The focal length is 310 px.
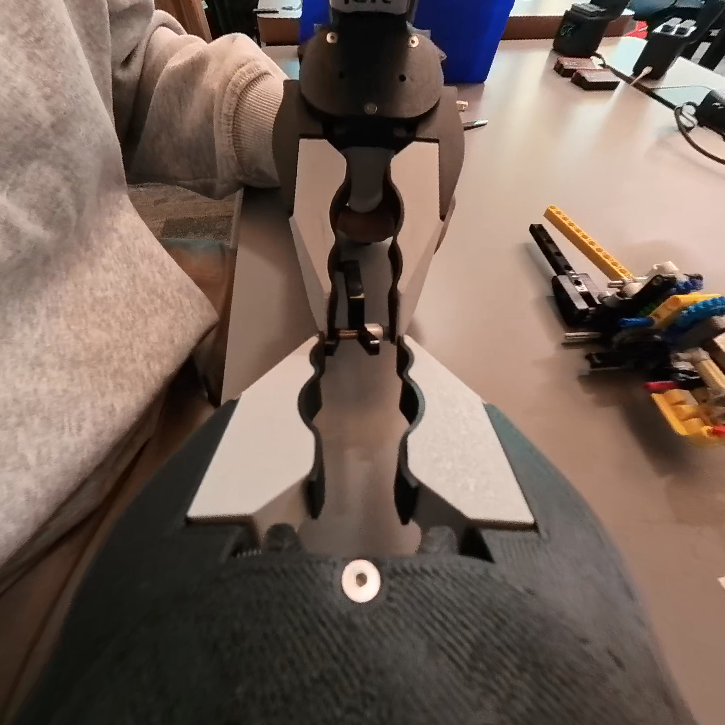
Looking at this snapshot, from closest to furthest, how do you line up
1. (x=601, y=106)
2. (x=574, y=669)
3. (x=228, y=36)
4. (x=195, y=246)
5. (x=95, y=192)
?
(x=574, y=669), (x=95, y=192), (x=228, y=36), (x=195, y=246), (x=601, y=106)

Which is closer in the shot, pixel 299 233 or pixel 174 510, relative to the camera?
pixel 174 510

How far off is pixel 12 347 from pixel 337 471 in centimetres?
16.4

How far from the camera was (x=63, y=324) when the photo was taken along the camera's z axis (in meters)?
0.170

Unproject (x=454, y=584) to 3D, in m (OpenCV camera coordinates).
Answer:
(0.015, 0.035, 0.049)

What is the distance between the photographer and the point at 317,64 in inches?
6.17

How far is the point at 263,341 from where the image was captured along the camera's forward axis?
0.706ft

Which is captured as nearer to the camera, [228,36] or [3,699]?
[3,699]

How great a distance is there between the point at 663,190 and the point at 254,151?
40.7 cm

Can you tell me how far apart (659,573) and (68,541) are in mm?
306

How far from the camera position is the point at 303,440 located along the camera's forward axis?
8.0cm

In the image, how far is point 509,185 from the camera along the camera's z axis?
1.082 ft

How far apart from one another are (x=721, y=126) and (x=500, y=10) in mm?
331

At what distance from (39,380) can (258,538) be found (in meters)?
0.155

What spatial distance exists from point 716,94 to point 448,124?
55.6 centimetres

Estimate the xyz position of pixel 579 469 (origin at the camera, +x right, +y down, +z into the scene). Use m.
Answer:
(0.118, 0.059, 0.170)

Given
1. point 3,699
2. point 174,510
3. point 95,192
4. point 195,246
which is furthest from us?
point 195,246

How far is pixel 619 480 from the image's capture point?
0.546 feet

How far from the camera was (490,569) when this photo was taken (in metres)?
0.051

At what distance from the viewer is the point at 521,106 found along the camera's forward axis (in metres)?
0.446

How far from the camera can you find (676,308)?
0.543 ft

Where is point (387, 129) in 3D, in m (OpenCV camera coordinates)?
(0.013, -0.120, 0.162)

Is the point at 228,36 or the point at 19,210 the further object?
the point at 228,36
